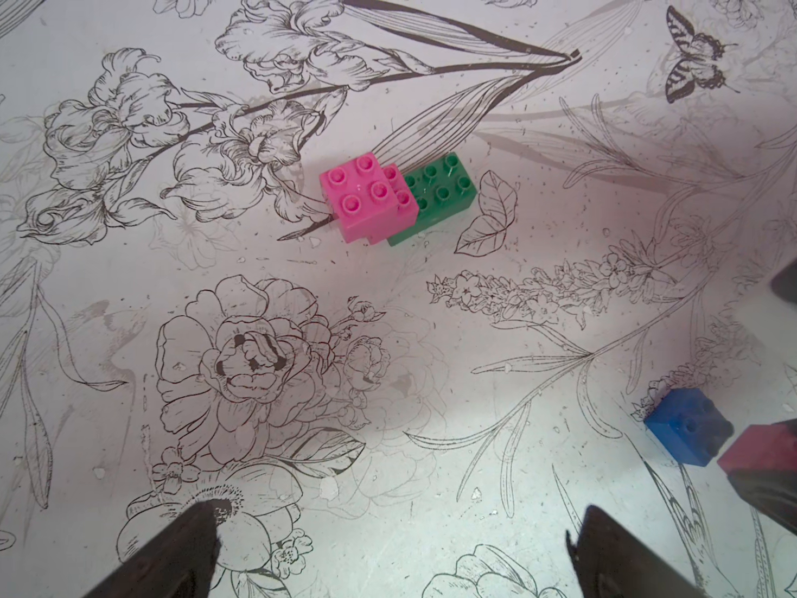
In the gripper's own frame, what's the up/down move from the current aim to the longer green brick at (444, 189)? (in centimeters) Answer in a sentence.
In the gripper frame, the vertical correction needed to align with the longer green brick at (444, 189) is 5.2 cm up.
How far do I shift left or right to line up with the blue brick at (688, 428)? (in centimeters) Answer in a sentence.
Compared with the fingertips, the blue brick at (688, 428) sits off to the side by 17.3 cm to the right.
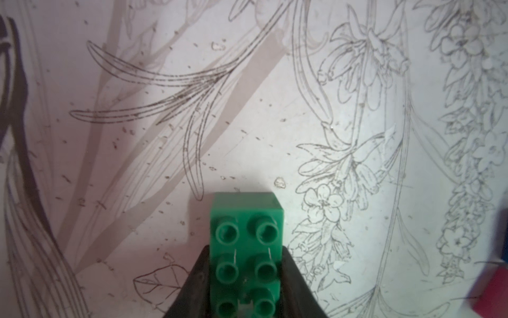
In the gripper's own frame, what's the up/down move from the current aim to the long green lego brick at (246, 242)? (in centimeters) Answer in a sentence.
In the gripper frame, the vertical correction needed to align with the long green lego brick at (246, 242) is 2.2 cm up.
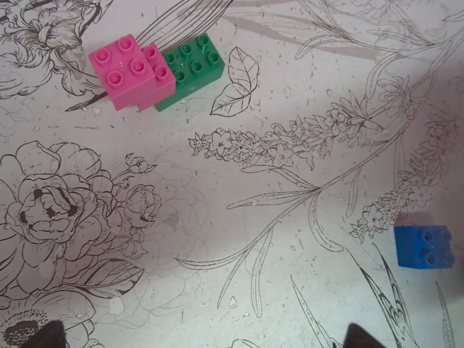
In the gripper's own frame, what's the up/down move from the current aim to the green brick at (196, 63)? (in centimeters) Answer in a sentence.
In the gripper frame, the vertical correction needed to align with the green brick at (196, 63) is 6.6 cm up.
